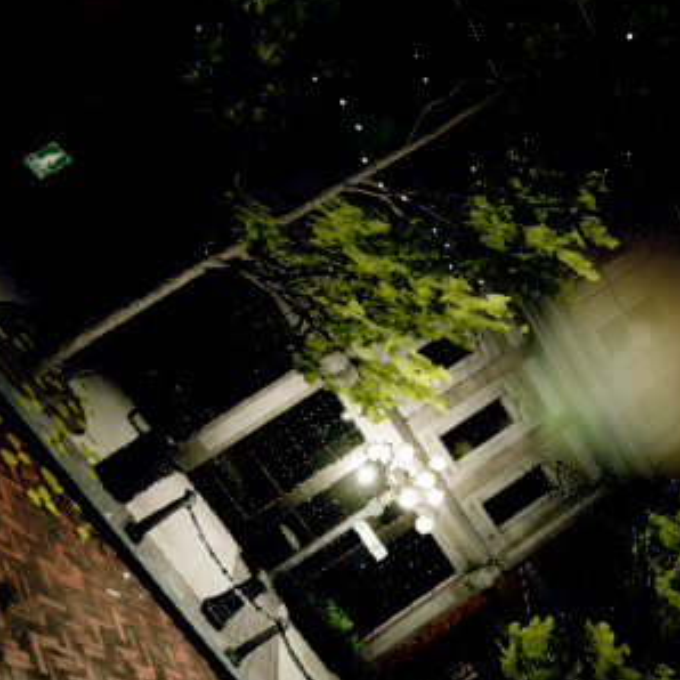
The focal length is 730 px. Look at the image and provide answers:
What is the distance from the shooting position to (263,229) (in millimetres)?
8286

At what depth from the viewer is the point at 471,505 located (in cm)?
1378

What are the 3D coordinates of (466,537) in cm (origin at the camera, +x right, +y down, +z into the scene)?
(241, 373, 1336)

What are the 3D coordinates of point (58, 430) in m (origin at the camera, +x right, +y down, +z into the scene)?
(-3.25, 1.13, 9.49)

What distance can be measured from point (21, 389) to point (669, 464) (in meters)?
11.8

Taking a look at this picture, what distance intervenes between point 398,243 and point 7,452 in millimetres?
4532

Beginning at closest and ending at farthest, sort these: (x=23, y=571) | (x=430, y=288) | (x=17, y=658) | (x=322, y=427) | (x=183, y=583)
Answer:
(x=17, y=658) < (x=23, y=571) < (x=430, y=288) < (x=183, y=583) < (x=322, y=427)

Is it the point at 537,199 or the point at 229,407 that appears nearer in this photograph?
the point at 537,199

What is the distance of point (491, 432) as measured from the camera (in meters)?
13.8

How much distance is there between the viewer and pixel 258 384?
13.8 m

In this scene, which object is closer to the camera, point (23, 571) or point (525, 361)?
point (23, 571)

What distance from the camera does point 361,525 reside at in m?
9.76

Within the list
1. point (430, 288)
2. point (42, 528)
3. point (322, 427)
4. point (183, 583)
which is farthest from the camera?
point (322, 427)

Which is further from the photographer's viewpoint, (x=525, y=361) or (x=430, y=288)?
(x=525, y=361)

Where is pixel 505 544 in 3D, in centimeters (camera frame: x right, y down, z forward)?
(327, 402, 1378)

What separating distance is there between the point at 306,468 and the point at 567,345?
5.41 m

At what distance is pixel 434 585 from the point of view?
45.2 feet

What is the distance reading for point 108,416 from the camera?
11.7 metres

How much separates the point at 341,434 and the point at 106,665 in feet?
23.5

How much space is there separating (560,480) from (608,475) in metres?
1.00

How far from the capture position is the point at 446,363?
45.1 feet

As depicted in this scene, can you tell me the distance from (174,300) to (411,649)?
26.2 feet

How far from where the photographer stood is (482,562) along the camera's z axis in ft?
43.9
